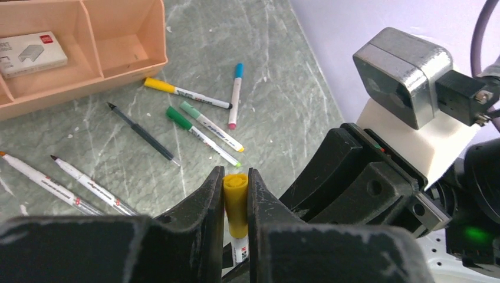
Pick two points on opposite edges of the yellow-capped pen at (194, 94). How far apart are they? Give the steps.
Actual size ≈ 13.7 cm
Edges: (145, 81), (232, 105)
Size in pixels = √((232 − 145)² + (105 − 81)²) = 90 px
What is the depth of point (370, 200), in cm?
13.0
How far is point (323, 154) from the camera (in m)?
0.161
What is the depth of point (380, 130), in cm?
15.4
